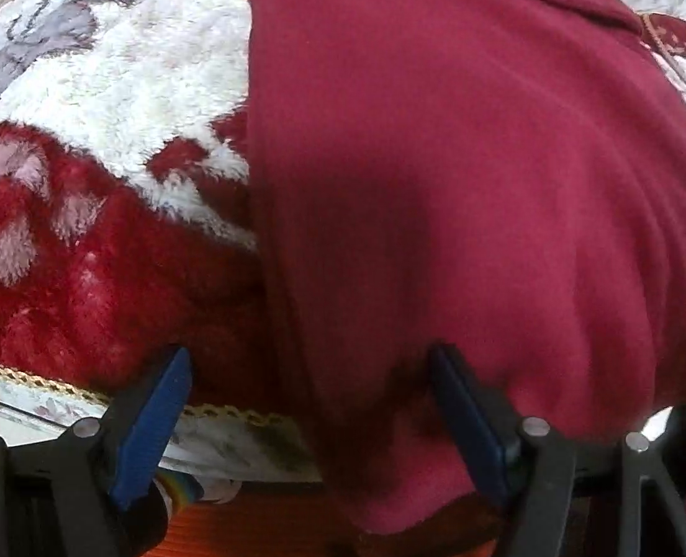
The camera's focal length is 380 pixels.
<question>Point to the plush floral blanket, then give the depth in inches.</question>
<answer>(82, 78), 4.5 inches</answer>
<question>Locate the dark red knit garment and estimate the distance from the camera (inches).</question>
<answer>(473, 128), 5.1 inches</answer>
